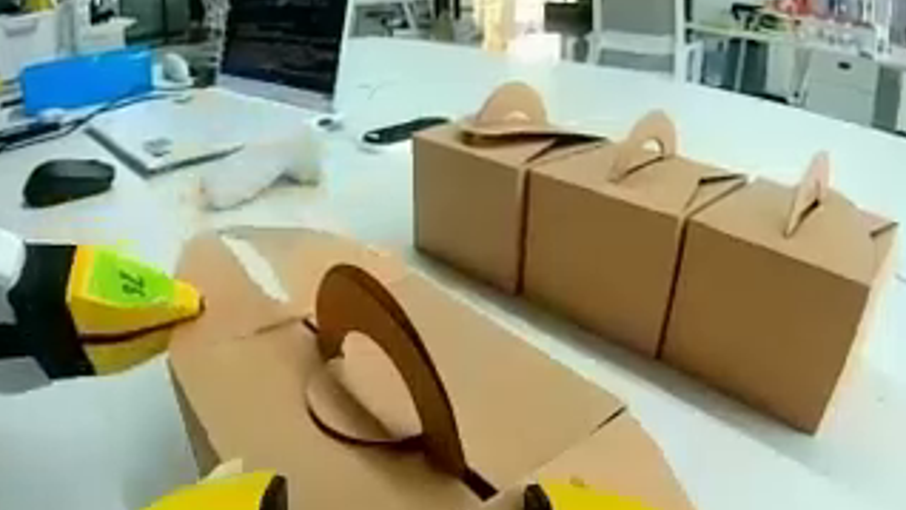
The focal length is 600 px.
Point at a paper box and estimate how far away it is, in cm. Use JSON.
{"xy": [477, 163], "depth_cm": 35.3}
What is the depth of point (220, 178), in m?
0.503
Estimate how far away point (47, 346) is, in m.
0.182
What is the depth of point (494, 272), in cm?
36.7
